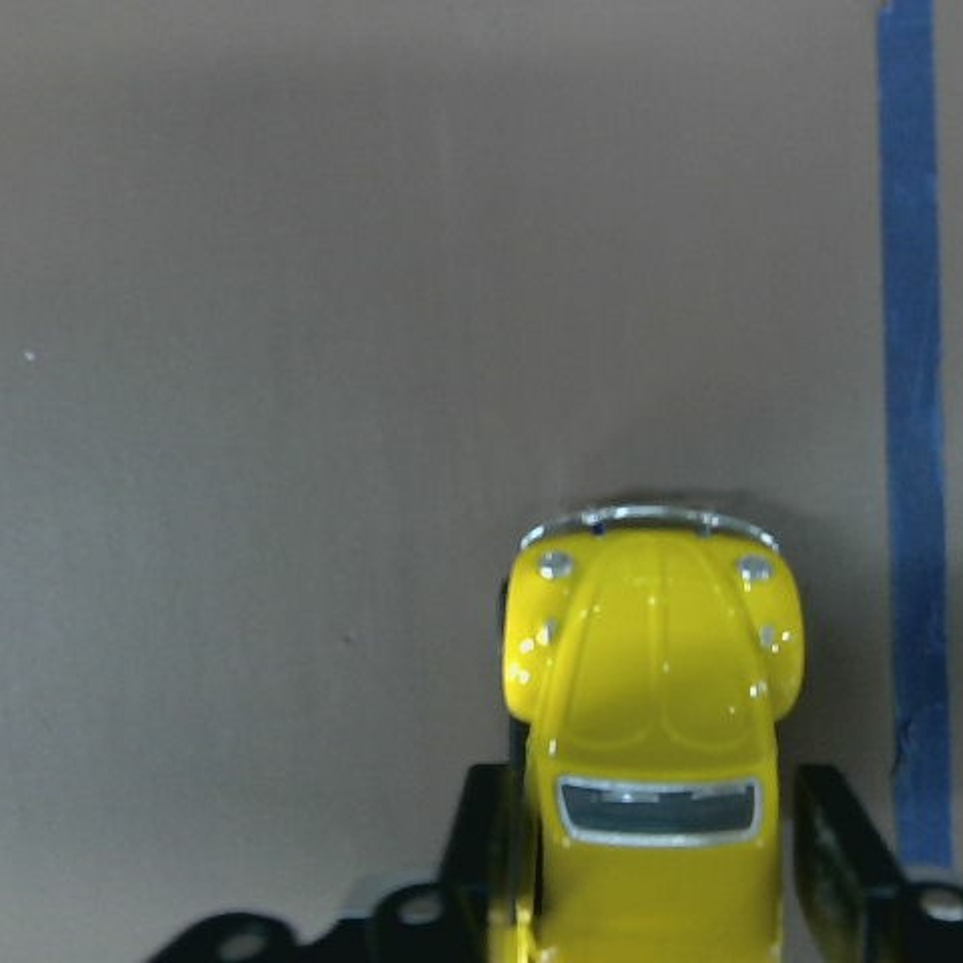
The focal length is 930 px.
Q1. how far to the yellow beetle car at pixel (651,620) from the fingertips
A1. Around 42 millimetres

